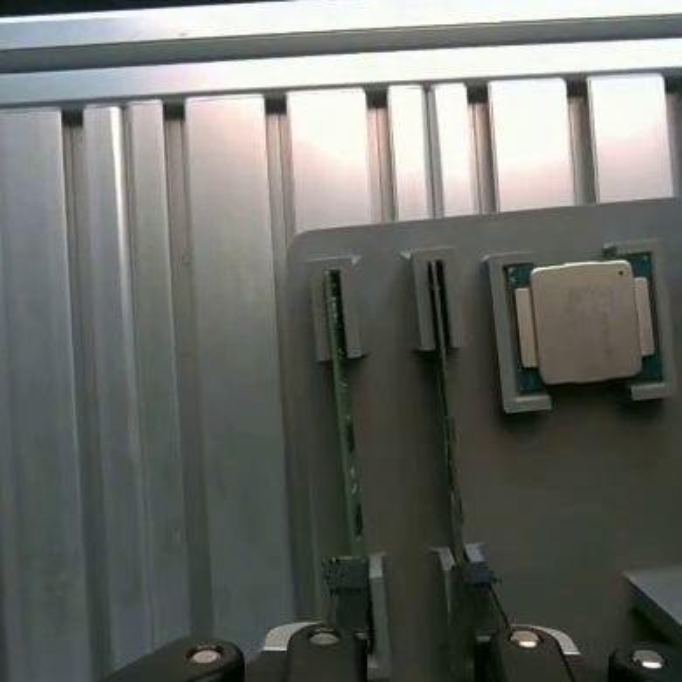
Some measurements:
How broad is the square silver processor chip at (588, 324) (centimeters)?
approx. 4 centimeters
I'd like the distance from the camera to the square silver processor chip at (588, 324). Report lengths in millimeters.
approx. 248 millimeters
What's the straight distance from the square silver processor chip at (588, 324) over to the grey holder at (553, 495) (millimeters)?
approx. 66 millimeters
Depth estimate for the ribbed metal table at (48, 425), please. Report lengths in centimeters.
approx. 26 centimeters
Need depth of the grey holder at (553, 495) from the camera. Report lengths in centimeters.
approx. 26 centimeters
